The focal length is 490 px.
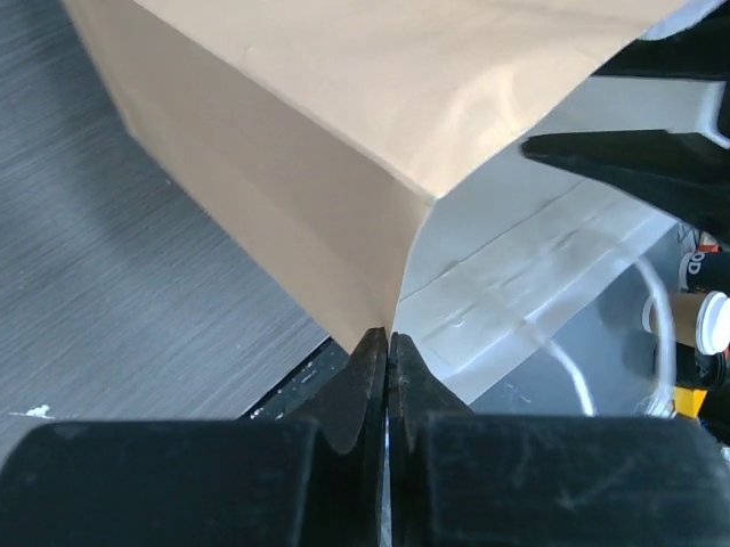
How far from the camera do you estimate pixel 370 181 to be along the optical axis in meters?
0.10

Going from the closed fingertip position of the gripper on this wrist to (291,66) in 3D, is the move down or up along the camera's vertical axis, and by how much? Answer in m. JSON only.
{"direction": "up", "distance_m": 0.065}

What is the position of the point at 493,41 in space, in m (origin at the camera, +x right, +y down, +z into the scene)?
(0.029, -0.052, 0.109)

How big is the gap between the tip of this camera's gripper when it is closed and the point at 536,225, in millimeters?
124

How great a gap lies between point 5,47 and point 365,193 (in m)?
0.30

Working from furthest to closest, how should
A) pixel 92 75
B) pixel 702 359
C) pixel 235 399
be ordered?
pixel 702 359 → pixel 235 399 → pixel 92 75

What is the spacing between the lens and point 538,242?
9.09 inches

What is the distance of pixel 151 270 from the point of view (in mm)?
344

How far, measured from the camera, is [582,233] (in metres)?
0.23

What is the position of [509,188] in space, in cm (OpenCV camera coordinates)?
(7.3, -4.3, 24.5)

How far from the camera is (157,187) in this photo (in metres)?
0.34

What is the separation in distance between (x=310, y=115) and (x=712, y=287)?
84.8 cm

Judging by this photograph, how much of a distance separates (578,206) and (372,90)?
0.572 ft

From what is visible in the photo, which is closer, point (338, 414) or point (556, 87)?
point (338, 414)

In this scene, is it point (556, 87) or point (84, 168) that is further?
point (84, 168)

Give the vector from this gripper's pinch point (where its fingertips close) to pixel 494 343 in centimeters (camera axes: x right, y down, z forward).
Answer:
(4.9, 1.1, 5.7)

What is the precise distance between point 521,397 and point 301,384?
301 mm

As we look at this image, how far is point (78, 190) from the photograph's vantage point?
31.6 cm

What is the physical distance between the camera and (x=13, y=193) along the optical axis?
298 mm

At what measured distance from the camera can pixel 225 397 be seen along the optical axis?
38.4cm

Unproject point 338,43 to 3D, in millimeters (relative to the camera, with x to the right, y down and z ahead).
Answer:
(-6, -52, 113)

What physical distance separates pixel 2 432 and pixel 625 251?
372 mm

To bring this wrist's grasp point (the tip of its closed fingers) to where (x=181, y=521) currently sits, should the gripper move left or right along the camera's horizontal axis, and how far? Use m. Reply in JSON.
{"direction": "left", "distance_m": 0.017}

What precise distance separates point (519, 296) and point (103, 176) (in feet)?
0.88

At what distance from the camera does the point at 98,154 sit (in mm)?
320

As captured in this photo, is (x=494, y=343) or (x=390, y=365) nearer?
(x=390, y=365)

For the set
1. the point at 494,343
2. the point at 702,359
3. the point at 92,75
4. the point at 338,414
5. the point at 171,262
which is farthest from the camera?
the point at 702,359
